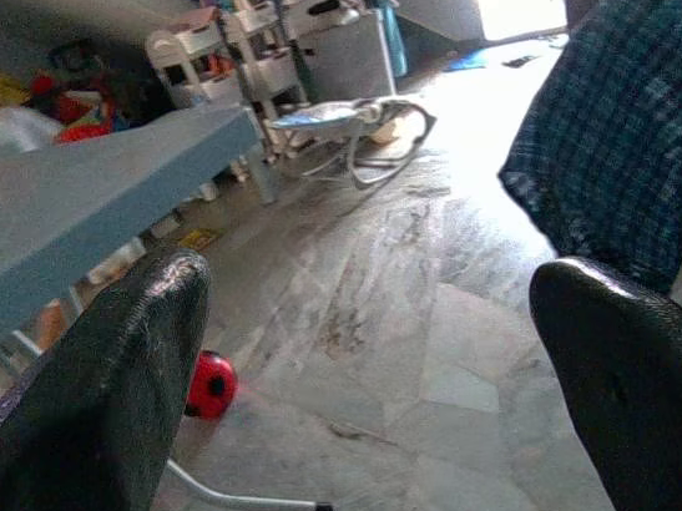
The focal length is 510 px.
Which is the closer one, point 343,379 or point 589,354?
point 589,354

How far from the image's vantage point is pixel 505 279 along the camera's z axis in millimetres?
1266

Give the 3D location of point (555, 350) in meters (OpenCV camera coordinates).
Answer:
(0.040, 0.018, 0.095)

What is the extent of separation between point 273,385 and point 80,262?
85.5cm

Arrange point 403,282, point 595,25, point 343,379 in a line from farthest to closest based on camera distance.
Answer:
point 403,282 → point 343,379 → point 595,25

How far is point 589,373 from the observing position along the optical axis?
83 mm

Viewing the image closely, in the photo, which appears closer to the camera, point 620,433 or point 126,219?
point 620,433

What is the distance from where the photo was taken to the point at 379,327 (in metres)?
1.26

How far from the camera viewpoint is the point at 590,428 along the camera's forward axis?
3.29 inches

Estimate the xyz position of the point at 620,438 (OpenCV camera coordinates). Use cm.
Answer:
(4.2, 2.7, 7.5)

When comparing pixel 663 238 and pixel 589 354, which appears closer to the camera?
pixel 589 354

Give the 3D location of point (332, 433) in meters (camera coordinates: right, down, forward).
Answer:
(-0.017, 0.363, 1.038)

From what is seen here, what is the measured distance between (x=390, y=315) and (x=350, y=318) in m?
0.11

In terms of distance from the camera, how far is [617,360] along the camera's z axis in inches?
2.91

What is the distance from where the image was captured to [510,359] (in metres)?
1.06

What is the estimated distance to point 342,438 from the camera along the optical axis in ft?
3.35

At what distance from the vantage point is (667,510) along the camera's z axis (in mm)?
66

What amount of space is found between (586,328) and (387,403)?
1023 millimetres

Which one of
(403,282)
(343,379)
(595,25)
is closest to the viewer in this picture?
(595,25)

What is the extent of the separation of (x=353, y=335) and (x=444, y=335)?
229mm

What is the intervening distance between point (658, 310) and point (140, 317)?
0.07 metres

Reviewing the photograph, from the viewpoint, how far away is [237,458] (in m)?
1.06

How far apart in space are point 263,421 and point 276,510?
0.853 ft
